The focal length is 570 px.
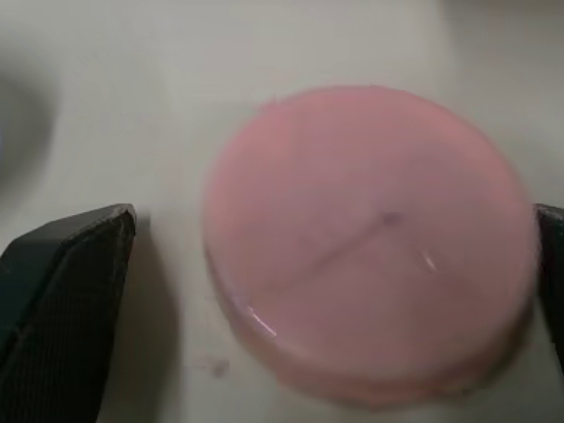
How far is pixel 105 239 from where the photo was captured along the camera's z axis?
8.5cm

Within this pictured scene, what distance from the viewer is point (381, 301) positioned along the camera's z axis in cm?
8.1

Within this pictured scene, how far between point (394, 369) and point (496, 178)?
0.119ft

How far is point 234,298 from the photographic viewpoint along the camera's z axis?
83mm

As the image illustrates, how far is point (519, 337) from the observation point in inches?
3.62

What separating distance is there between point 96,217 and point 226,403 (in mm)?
34

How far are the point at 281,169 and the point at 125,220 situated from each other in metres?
0.027

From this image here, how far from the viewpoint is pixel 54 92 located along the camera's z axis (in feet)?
0.382

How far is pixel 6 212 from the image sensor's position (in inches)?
3.99

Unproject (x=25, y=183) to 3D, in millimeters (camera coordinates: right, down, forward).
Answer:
(-47, -5, 104)

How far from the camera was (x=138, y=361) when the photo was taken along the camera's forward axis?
89 millimetres

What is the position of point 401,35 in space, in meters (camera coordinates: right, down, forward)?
(0.028, -0.041, 0.130)

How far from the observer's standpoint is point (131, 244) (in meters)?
0.099

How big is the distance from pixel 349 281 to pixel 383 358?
0.038ft

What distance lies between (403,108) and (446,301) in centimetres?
3.5

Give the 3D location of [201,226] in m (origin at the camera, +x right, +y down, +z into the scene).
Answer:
(-0.014, 0.002, 0.100)

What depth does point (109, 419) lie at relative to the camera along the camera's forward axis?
0.278ft

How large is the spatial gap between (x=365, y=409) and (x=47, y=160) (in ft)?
0.237

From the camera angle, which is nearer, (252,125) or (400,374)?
(400,374)
